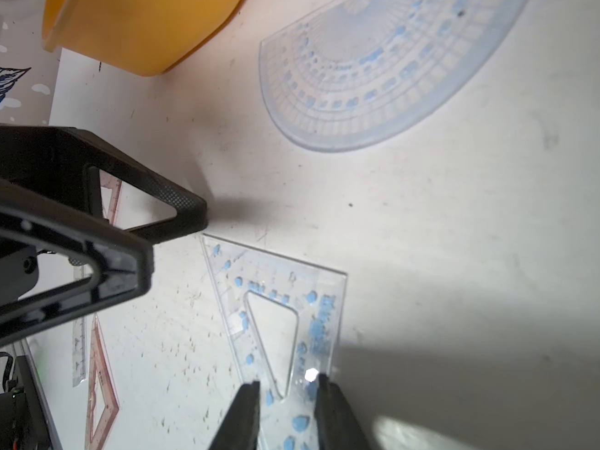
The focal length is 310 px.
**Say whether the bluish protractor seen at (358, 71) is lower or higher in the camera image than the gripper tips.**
Higher.

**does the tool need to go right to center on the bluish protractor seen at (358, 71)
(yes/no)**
Yes.

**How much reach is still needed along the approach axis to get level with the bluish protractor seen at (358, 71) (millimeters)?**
Approx. 54 millimeters.

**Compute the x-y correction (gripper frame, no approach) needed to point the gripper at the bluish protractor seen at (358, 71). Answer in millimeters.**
25 millimeters to the right; 84 millimeters up.

